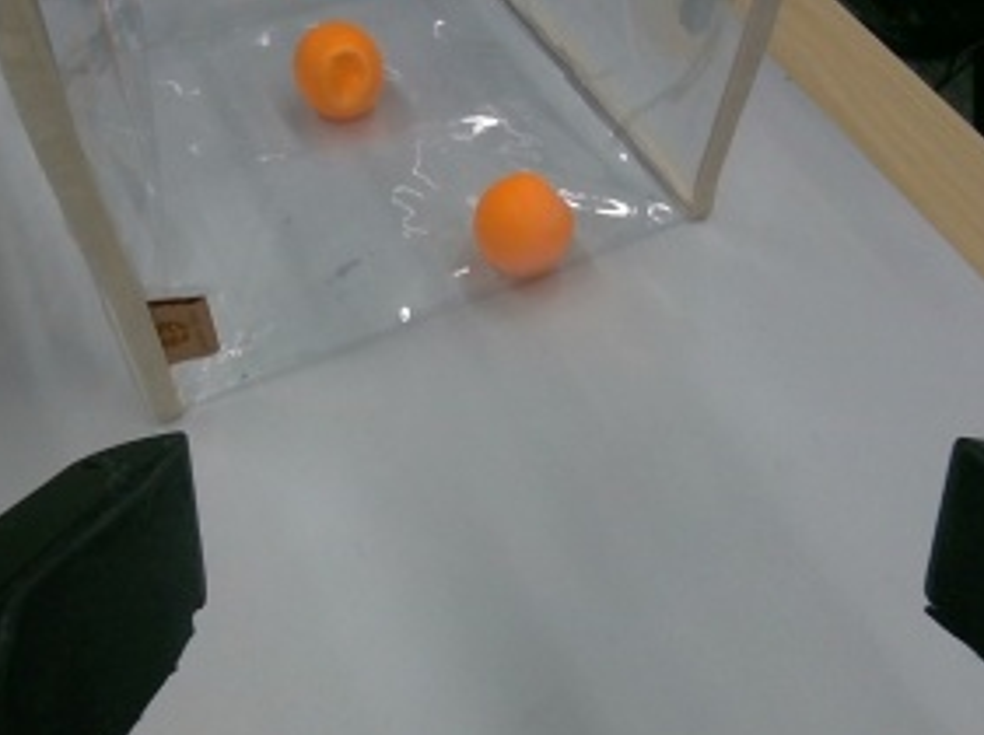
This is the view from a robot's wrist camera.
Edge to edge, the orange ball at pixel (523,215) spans 40 mm.
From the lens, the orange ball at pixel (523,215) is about 296 mm away.
